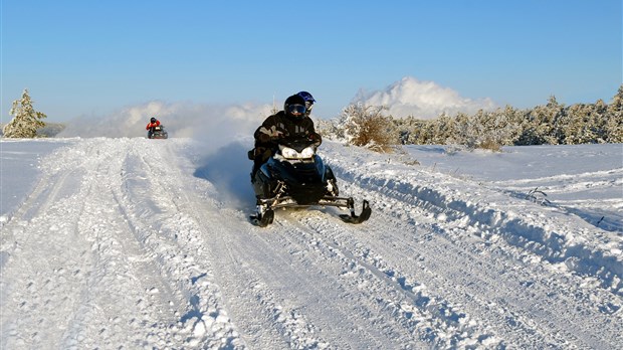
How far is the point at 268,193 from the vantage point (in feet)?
26.5

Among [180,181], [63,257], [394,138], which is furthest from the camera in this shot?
[394,138]

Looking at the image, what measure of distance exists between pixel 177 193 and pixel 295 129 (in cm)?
246

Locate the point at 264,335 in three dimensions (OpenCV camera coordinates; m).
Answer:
(-0.34, 1.16, 4.11)

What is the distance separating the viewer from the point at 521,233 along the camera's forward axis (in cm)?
680

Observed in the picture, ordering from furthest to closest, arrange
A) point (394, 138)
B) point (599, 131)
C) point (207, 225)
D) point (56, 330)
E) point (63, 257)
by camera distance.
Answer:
point (599, 131) > point (394, 138) > point (207, 225) > point (63, 257) > point (56, 330)

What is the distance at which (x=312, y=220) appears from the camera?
25.9 feet

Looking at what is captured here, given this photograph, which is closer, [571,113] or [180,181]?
[180,181]

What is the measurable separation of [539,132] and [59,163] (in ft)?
115

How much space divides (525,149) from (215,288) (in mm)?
19223

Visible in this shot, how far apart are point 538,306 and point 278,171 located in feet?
14.3

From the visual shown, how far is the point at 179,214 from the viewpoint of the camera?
7.87 metres

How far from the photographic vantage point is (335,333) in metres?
4.19

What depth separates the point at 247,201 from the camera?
31.1ft

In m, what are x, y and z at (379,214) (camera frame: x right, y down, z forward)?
(0.99, 0.58, 8.33)

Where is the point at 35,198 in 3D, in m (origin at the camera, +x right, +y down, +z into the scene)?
(-4.30, 0.37, 8.89)

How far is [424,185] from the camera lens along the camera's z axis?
943 cm

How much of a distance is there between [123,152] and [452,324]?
1421 centimetres

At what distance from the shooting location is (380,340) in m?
4.09

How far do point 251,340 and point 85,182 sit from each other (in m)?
7.68

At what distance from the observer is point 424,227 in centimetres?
746

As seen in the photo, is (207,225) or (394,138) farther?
(394,138)

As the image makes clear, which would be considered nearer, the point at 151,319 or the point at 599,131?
the point at 151,319
